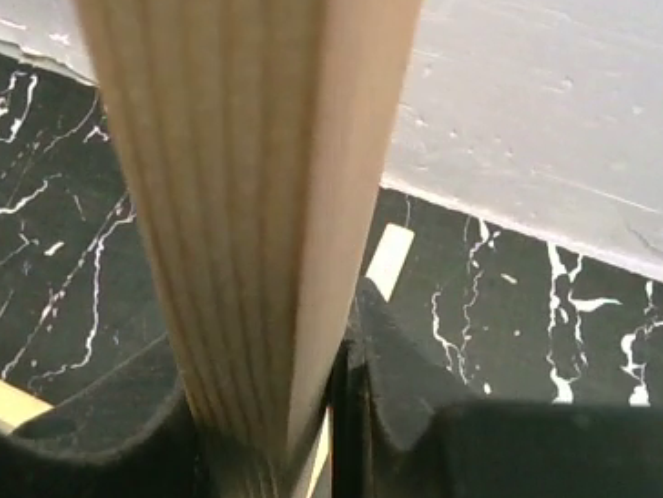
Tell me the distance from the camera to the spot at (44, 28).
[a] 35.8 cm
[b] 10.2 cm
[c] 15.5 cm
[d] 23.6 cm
[a]
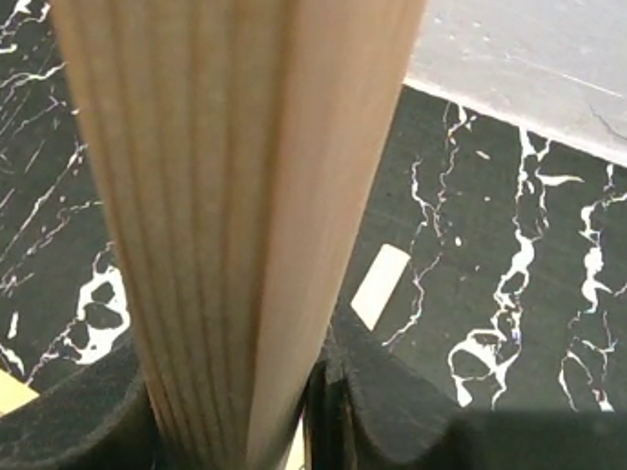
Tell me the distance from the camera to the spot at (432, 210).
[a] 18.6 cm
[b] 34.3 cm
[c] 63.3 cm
[b]
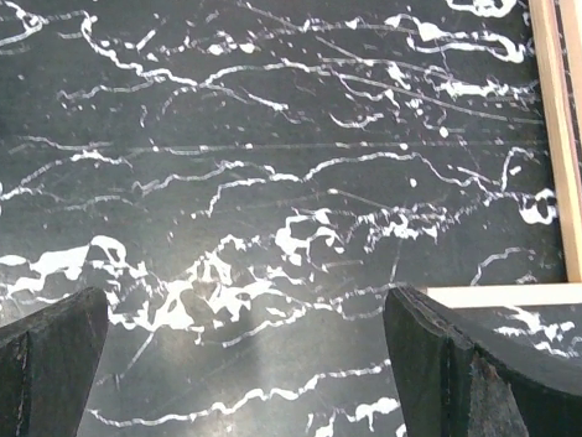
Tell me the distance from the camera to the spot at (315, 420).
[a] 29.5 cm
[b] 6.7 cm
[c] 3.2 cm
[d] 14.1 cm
[a]
